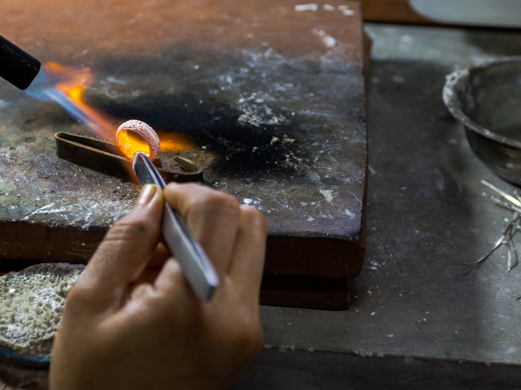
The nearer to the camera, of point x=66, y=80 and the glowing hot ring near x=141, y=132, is the glowing hot ring near x=141, y=132.
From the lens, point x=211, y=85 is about 48.2 cm away.
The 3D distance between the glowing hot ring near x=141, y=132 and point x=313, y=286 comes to 11.7 cm.
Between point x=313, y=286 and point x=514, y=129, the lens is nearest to point x=313, y=286.
